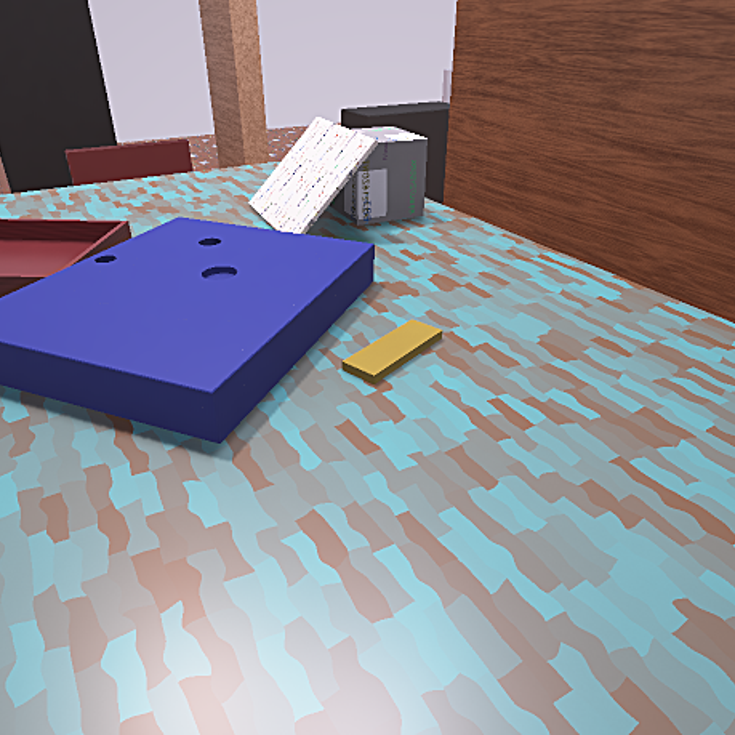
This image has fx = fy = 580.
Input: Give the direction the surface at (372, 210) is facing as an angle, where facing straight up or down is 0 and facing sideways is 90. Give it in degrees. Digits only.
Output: 90
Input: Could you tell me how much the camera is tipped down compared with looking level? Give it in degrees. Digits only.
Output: 32
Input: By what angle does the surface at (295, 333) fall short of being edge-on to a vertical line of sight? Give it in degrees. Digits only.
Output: 0
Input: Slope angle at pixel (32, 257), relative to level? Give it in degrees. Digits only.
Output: 0
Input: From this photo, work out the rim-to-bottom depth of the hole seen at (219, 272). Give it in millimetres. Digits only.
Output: 5
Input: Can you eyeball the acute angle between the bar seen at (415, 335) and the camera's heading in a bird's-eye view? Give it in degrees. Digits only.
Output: 39
